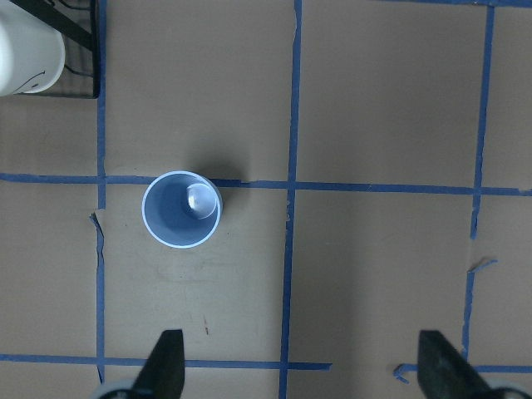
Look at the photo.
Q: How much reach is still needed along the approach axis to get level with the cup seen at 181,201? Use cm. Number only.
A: 33.1
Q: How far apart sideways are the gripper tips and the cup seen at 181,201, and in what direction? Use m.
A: left by 0.125
